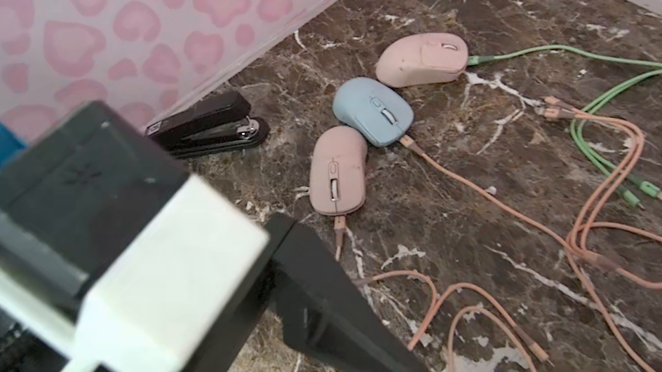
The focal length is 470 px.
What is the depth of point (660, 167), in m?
0.438
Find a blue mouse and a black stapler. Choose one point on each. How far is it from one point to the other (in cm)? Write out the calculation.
Blue mouse: at (370, 106), depth ≈ 52.5 cm
Black stapler: at (216, 127), depth ≈ 56.4 cm
Offset in the image plane ≈ 18.3 cm
Depth offset = 56.4 - 52.5 = 3.9 cm
Distance = √(offset in the image plane² + depth offset²) = √(18.3² + 3.9²) = 18.7 cm
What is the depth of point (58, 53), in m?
0.599
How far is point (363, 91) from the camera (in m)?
0.536
